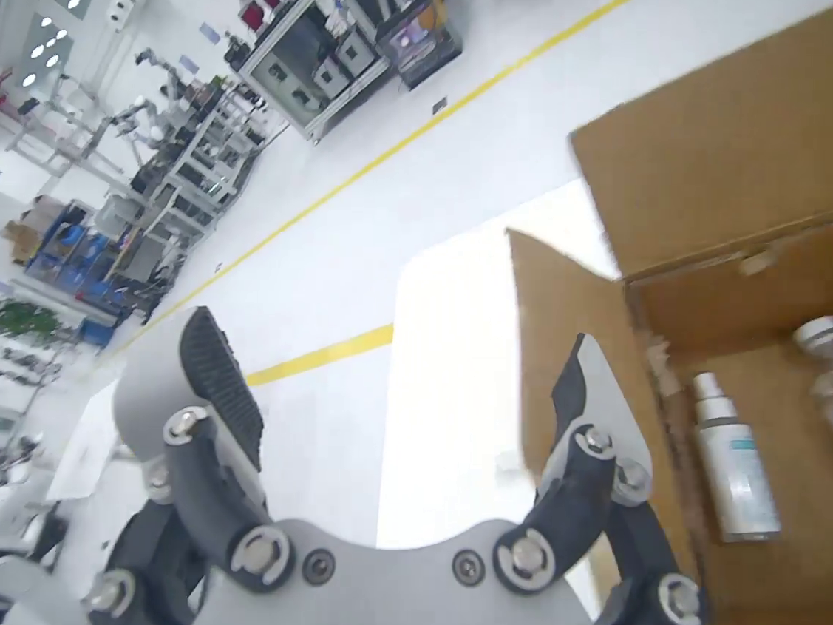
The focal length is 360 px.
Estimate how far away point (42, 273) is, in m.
4.614
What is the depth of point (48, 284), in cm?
468.7
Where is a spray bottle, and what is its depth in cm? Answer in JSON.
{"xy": [735, 470], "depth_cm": 26.4}
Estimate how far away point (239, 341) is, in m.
2.455
